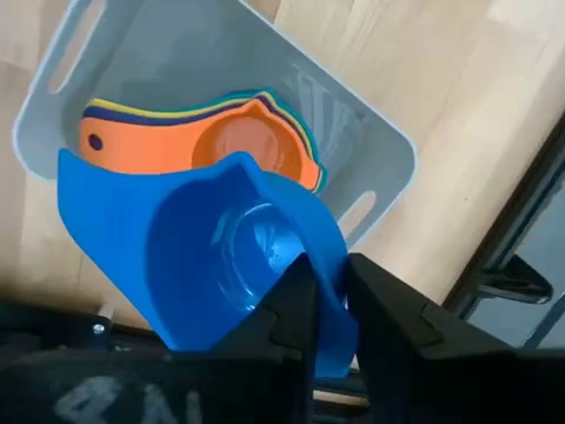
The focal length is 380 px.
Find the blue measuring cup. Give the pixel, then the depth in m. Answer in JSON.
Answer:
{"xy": [210, 254], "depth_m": 0.137}

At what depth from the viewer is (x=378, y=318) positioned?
0.07 m

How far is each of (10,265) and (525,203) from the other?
1.412 ft

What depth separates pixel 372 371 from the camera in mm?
79

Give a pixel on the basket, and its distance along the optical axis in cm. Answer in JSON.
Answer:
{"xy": [304, 81], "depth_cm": 27.2}

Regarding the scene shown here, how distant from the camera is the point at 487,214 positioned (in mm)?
335

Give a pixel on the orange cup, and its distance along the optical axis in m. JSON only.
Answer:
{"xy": [233, 139], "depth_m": 0.224}

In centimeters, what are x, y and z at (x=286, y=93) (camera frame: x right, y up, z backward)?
(0.3, 8.5, -27.5)

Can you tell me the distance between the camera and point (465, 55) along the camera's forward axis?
10.79 inches

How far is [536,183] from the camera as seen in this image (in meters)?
0.31

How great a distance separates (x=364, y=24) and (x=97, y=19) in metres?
0.17

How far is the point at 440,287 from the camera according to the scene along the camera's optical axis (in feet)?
1.20

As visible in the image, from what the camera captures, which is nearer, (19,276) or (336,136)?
(336,136)

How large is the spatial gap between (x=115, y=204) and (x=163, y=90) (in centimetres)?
15.7

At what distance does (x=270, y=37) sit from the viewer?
10.12 inches

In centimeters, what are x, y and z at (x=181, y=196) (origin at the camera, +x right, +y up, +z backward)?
(-3.2, 0.5, -12.4)

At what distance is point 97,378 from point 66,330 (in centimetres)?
34.4

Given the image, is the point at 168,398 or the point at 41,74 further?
the point at 41,74

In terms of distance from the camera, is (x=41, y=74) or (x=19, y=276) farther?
(x=19, y=276)

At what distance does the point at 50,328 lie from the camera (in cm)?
32.2
